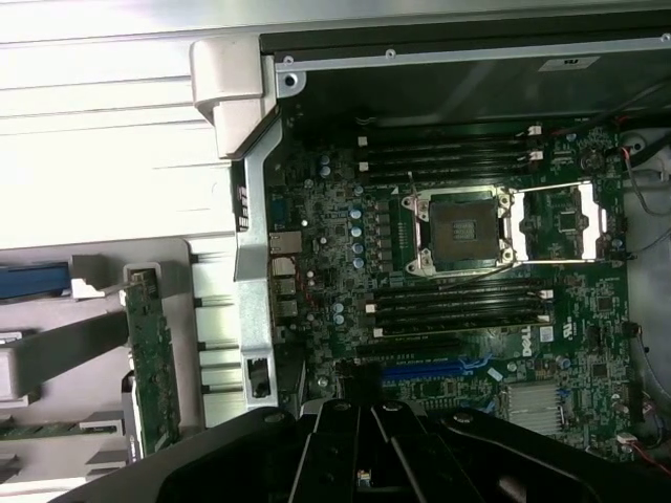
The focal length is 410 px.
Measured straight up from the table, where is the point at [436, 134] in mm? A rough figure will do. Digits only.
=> 19
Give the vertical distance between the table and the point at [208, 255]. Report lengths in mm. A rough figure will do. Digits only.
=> 0
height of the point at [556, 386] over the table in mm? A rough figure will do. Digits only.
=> 18
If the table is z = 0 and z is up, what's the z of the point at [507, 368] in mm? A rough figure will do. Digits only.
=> 16
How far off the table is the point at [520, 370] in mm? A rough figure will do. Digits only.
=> 16
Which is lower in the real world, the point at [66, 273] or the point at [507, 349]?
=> point at [507, 349]
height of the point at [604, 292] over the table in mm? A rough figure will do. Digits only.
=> 16
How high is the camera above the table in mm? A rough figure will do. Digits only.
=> 369
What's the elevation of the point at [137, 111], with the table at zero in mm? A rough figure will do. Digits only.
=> 0
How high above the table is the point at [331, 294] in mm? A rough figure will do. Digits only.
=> 17
